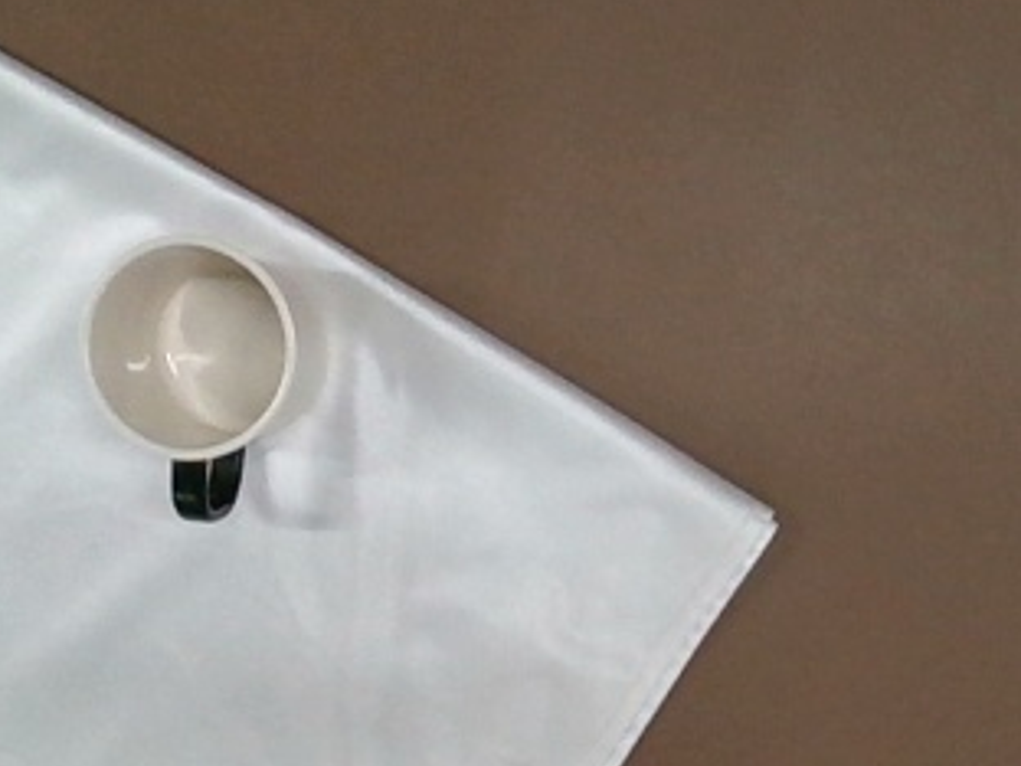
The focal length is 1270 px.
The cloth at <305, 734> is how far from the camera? Close to 0.646 meters.
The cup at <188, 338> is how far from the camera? Close to 0.628 meters.
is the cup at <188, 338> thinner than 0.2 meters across yes
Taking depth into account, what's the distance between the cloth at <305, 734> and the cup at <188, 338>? The distance is about 0.208 meters.
